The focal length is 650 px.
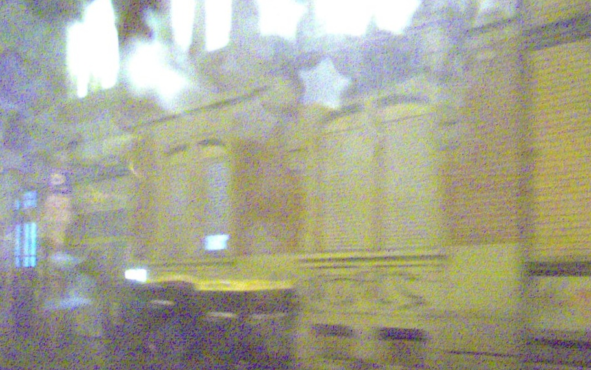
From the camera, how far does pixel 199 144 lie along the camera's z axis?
1207 cm

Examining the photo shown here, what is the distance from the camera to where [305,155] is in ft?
32.6

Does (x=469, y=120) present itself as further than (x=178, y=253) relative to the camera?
No

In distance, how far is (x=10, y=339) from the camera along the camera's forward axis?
15.2m

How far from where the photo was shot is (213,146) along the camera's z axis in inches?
469

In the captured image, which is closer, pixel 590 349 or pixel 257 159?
pixel 590 349

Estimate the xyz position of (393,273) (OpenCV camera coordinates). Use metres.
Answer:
(1.33, 1.15, 8.59)

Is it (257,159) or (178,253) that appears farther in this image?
(178,253)

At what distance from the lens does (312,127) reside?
9.93m

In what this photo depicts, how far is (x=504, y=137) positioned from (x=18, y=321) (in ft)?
44.9

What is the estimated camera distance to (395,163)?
29.6 ft

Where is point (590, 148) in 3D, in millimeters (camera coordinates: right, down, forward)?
(3252, -381, 7118)

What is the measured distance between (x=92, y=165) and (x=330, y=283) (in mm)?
7258

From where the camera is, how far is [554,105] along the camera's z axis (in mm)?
7471

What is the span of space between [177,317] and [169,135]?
11.7ft

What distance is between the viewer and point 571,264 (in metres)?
7.00

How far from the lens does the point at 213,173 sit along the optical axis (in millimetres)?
11905

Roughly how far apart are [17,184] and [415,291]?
12.1 m

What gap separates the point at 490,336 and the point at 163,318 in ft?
19.3

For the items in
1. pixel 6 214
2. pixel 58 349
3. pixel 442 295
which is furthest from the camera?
pixel 6 214

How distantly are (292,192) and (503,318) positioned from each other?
3.89 meters

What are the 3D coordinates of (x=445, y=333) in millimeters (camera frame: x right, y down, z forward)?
(1870, 1796, 7877)

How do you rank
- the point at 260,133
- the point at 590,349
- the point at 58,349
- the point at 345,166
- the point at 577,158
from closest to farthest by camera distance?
the point at 590,349 → the point at 577,158 → the point at 345,166 → the point at 260,133 → the point at 58,349
